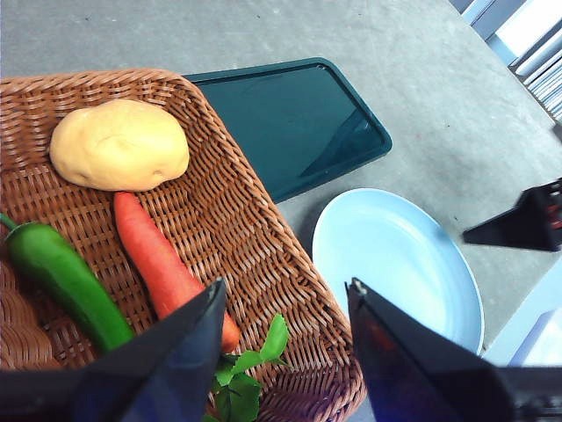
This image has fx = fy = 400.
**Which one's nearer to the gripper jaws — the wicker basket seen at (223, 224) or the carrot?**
Go with the carrot.

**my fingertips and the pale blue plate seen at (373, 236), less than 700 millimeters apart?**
yep

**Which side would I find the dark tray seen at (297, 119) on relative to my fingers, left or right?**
My answer: right.

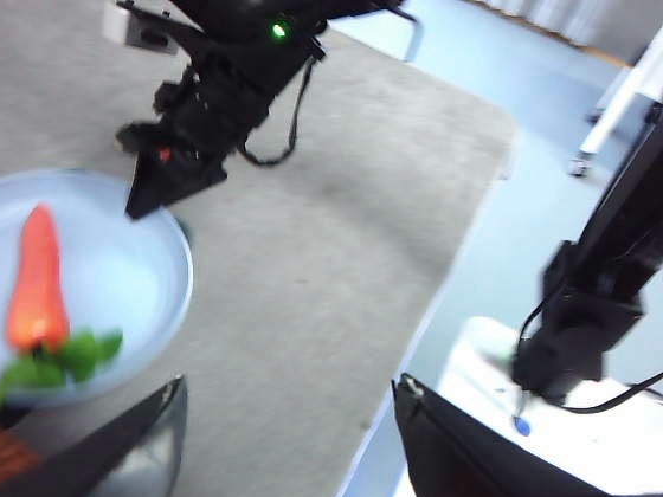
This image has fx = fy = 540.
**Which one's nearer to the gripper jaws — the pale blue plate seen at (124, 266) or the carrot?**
Go with the carrot.

